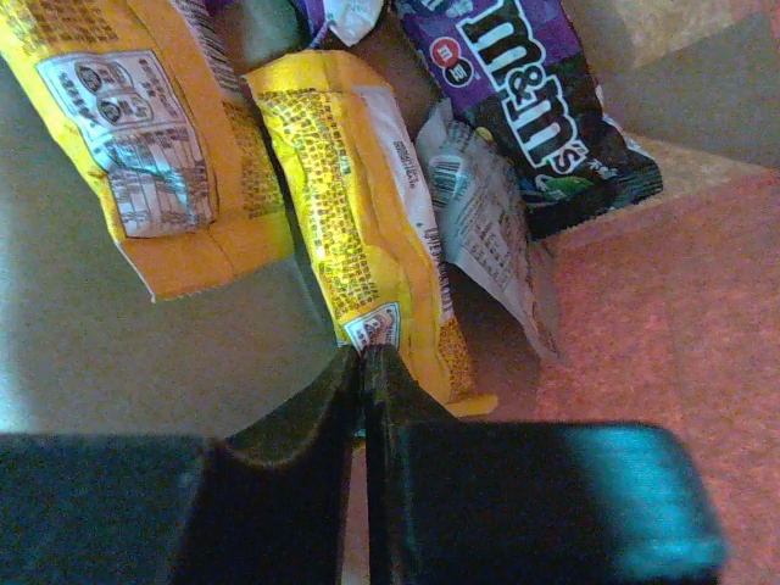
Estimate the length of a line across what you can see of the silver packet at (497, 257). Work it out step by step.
Real size ≈ 10.1 cm
Edge pixels: (433, 110), (541, 357)
Apparent size = √((541 - 433)² + (357 - 110)²) = 270 px
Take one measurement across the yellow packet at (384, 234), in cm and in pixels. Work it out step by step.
Real size ≈ 4.2 cm
Edge pixels: (309, 261), (436, 217)
Apparent size = √((436 - 309)² + (261 - 217)²) = 134 px
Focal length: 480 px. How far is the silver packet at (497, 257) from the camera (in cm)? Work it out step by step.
Distance = focal length × real size / apparent size = 480 × 10.1 / 270 = 18.0 cm
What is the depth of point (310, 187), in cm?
13.2
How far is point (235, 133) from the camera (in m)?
0.124
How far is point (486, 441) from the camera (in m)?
0.033
